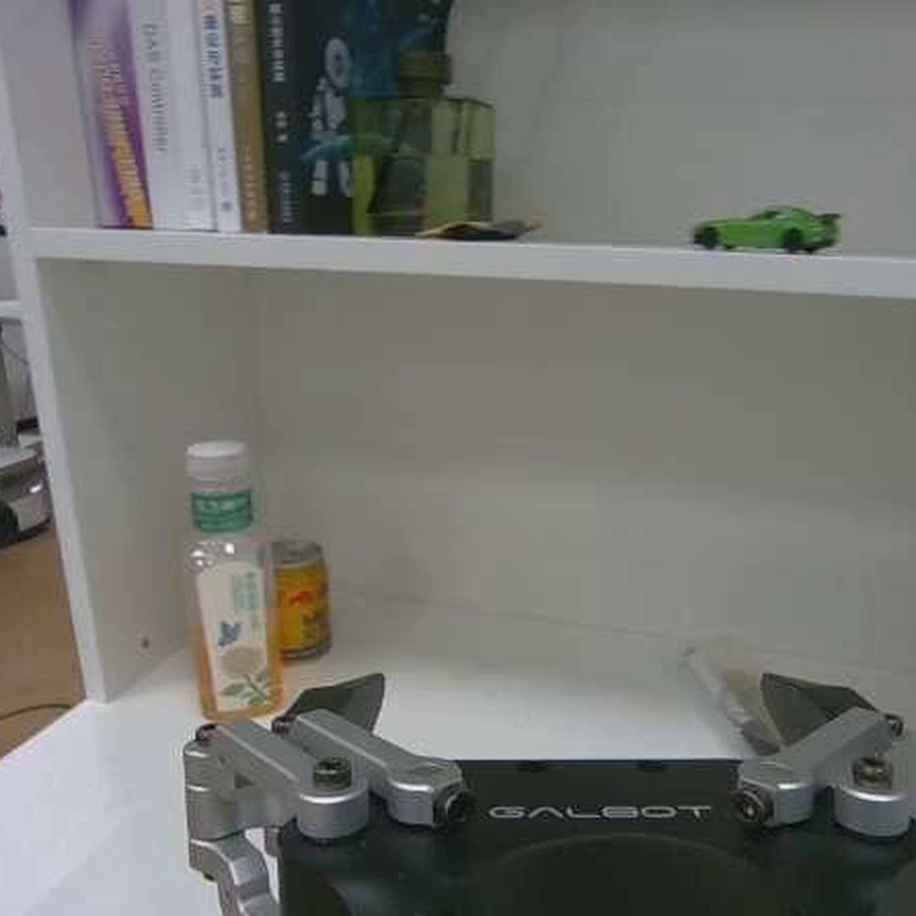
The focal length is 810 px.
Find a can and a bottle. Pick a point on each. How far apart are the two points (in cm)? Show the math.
Can: at (298, 559), depth ≈ 66.0 cm
Bottle: at (231, 590), depth ≈ 56.5 cm
Gap in the image plane ≈ 2.5 cm
Depth gap = 66.0 - 56.5 = 9.5 cm
Distance = sqrt(gap in the image plane^2 + depth gap^2) = sqrt(2.5^2 + 9.5^2) = 9.8 cm
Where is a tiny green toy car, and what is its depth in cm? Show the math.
Position in the image: (783, 226)
Edge pixels: (699, 225), (839, 231)
Apparent size = sqrt((839 - 699)^2 + (231 - 225)^2) = 140 px
Physical size ≈ 7.7 cm
Distance = focal length * physical size / apparent size = 810 * 7.7 / 140 = 44.5 cm
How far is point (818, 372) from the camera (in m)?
0.643
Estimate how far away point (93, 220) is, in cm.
55.2
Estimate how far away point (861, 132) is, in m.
0.585
